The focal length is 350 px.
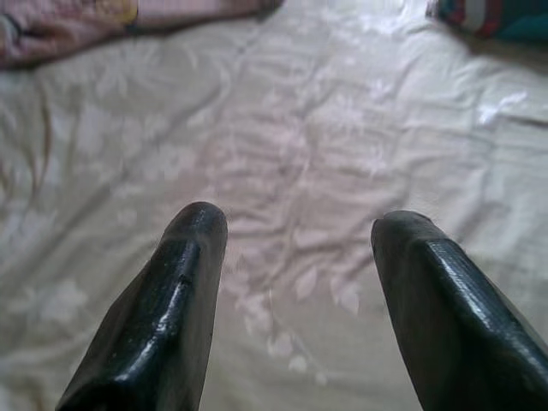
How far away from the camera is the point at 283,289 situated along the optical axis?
0.35 meters

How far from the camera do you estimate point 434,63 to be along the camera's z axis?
667 mm

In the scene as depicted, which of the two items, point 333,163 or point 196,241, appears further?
point 333,163

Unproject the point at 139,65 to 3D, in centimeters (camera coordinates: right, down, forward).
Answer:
(-21.8, -22.6, 55.9)

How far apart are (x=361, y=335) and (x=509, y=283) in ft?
0.61

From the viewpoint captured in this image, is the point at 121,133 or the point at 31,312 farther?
the point at 121,133

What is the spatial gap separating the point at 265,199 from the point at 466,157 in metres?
0.32

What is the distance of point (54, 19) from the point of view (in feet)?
1.75

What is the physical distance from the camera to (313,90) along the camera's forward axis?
57.4 cm

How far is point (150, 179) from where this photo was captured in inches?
16.57

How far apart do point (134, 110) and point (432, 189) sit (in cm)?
42.7

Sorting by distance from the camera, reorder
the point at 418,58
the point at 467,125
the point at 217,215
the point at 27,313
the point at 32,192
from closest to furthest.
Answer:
the point at 217,215 → the point at 27,313 → the point at 32,192 → the point at 467,125 → the point at 418,58

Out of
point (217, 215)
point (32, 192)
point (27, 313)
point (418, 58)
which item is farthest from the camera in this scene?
point (418, 58)

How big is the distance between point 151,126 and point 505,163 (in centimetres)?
52.0

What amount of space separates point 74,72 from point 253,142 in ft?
0.99

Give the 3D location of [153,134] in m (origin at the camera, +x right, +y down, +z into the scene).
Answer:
(-0.163, -0.096, 0.469)

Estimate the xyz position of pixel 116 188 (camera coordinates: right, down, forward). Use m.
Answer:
(-0.185, -0.019, 0.405)

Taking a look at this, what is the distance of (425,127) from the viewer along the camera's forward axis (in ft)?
1.78

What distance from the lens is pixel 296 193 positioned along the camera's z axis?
0.43m

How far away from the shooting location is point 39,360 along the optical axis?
0.29 m

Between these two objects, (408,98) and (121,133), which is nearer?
(121,133)

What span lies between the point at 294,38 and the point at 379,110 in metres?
0.25

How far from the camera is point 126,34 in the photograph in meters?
0.60
